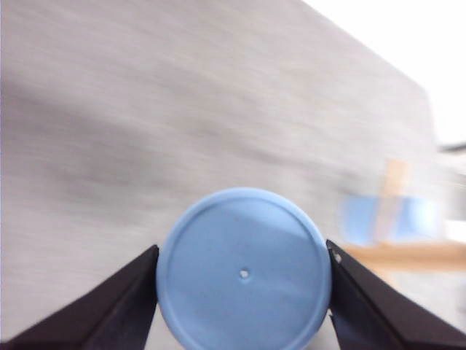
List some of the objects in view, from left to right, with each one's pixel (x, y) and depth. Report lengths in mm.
- blue plastic object: [414, 219], 476 mm
- wooden stick: [443, 257], 267 mm

